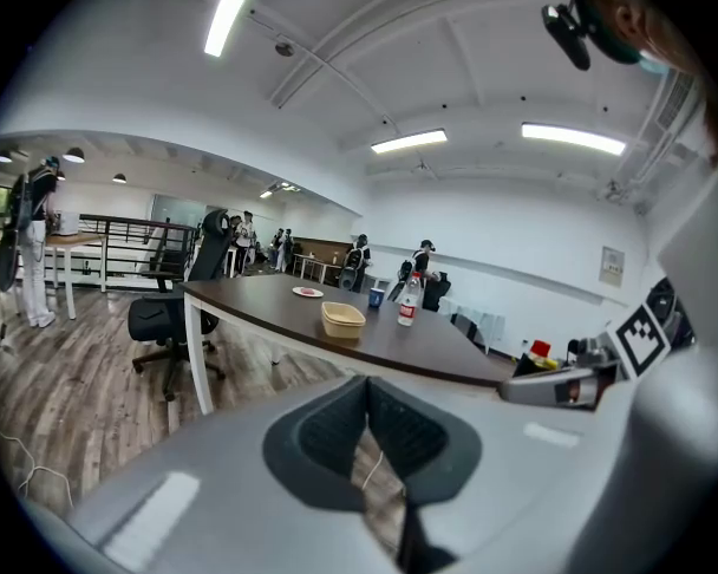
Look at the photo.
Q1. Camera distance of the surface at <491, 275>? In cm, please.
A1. 269.1 centimetres.

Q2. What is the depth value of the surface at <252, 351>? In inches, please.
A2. 55.4 inches.

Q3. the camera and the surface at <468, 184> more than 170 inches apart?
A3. No.

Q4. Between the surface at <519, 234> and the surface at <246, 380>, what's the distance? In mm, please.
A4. 4046 millimetres.

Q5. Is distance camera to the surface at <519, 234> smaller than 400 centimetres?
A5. Yes.

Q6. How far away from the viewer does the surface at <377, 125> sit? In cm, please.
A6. 241.5 centimetres.

